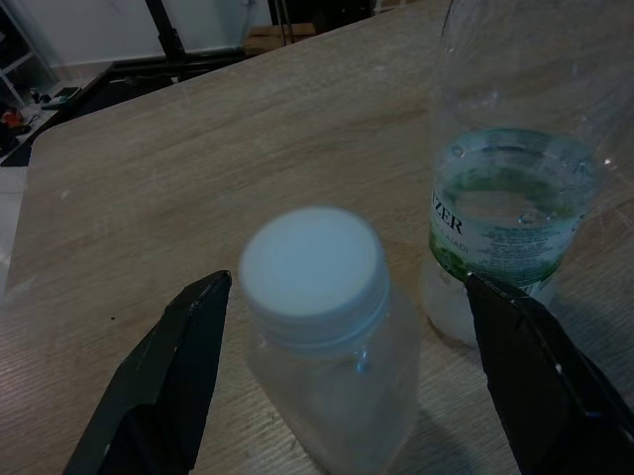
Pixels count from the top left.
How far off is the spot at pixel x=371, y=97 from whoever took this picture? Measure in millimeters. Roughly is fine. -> 391 mm
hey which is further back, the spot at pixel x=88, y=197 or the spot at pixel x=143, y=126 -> the spot at pixel x=143, y=126
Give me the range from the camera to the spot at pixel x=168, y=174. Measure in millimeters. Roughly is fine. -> 355 mm
